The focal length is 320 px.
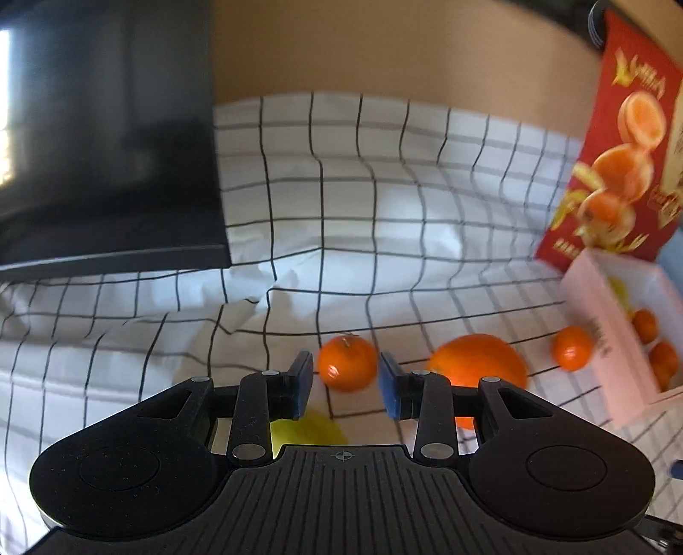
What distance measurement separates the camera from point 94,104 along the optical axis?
0.390ft

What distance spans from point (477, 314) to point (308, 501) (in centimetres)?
29.3

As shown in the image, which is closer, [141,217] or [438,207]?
[141,217]

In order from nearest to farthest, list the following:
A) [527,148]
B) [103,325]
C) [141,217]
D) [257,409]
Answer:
[257,409] → [141,217] → [103,325] → [527,148]

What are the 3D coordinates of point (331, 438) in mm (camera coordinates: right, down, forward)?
(-6, 88, 165)

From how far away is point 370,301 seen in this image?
0.961 feet

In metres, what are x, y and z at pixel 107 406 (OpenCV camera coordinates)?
(-0.155, 0.083, 0.158)

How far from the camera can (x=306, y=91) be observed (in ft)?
0.849

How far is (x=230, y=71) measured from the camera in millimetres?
229

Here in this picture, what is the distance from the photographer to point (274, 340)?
259 mm

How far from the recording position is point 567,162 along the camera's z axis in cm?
33.2

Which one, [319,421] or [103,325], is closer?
[319,421]

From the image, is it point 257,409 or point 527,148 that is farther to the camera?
point 527,148

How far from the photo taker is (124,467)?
0.046m

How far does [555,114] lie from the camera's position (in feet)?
0.947

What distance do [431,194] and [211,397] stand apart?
27.3 centimetres

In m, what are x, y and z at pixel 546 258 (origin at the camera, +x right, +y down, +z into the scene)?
(0.277, -0.032, 0.368)

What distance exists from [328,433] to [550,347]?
249 millimetres

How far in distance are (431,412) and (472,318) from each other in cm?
24.6

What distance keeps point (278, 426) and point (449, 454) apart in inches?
4.92

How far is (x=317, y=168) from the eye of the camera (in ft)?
0.880

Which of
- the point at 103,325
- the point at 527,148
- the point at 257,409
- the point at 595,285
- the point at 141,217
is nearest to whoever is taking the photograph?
the point at 257,409

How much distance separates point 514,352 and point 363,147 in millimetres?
236
